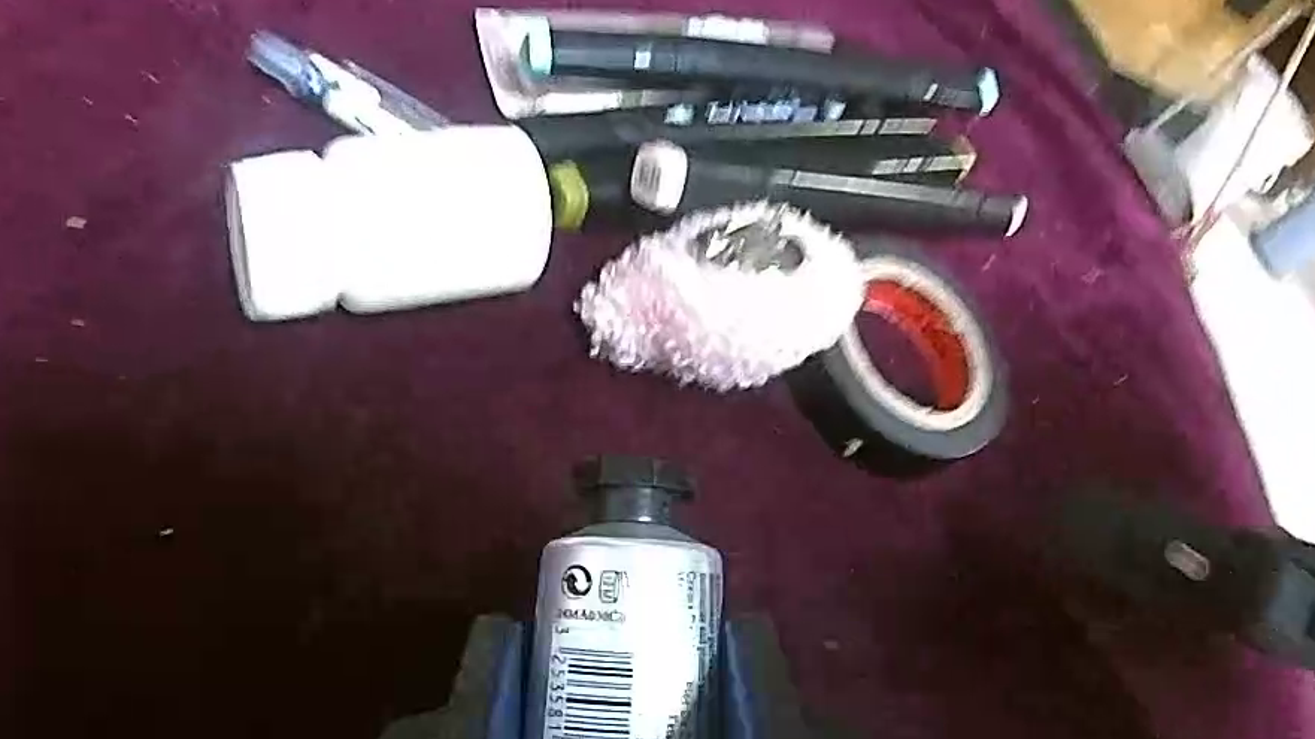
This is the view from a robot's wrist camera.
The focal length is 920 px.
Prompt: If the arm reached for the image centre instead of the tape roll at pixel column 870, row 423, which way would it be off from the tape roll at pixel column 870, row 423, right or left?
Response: Left

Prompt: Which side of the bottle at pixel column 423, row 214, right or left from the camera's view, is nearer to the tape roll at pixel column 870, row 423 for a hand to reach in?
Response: Right

